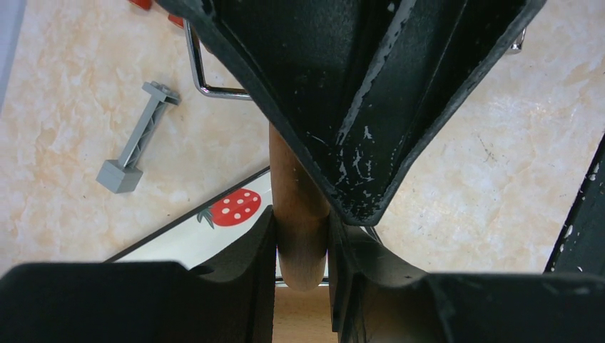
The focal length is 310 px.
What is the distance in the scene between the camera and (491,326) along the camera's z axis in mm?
30

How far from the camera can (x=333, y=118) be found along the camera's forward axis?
0.254 ft

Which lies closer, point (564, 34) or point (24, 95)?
point (564, 34)

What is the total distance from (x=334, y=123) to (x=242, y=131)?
0.985 ft

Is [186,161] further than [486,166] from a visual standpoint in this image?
Yes

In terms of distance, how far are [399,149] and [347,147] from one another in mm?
15

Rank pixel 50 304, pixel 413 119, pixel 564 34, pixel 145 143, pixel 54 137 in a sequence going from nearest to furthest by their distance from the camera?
pixel 50 304, pixel 413 119, pixel 564 34, pixel 145 143, pixel 54 137

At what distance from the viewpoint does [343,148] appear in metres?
0.083

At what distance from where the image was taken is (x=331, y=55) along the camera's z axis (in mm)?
68

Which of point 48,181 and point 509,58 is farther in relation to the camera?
point 48,181

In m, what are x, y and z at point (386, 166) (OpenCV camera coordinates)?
(0.023, -0.001, 0.089)

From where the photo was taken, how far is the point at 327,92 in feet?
0.240

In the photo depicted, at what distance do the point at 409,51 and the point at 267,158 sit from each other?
0.300m

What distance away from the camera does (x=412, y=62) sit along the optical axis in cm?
7.1

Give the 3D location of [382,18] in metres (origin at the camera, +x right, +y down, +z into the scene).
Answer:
(0.015, -0.032, 0.063)

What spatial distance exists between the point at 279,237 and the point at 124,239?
0.357m

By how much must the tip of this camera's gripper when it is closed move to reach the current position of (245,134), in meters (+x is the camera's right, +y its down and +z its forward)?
(-0.073, -0.063, 0.214)

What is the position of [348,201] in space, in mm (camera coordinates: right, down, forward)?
(12, 9, 94)

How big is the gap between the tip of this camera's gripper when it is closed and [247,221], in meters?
0.232

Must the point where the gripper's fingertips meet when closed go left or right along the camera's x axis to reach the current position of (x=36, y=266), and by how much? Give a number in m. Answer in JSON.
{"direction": "left", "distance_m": 0.029}

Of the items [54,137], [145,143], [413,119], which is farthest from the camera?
[54,137]

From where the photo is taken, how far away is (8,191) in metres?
0.426

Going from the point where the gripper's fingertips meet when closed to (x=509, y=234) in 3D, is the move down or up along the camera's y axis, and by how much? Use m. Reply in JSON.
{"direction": "down", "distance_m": 0.047}

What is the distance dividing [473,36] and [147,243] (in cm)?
41.4

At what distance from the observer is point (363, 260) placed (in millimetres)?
85

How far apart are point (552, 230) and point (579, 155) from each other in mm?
80

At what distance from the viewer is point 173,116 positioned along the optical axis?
0.379m
